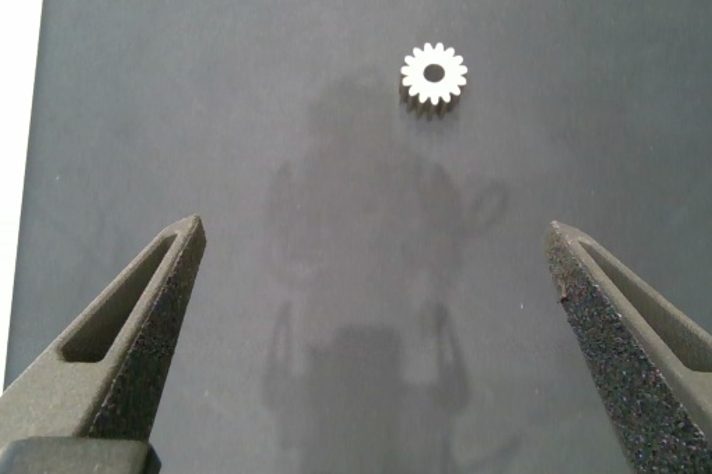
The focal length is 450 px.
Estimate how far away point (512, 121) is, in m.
0.311
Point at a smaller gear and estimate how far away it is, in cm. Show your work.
Pixel: (434, 71)
Opposite edges: (429, 117), (435, 45)
Span in pixels = sqrt((435 - 429)^2 + (117 - 45)^2) = 72 px
Actual span ≈ 4.7 cm
Depth = focal length * actual span / span in pixels = 450 * 4.7 / 72 = 29.4 cm
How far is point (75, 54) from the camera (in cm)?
34.1
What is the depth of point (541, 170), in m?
0.305
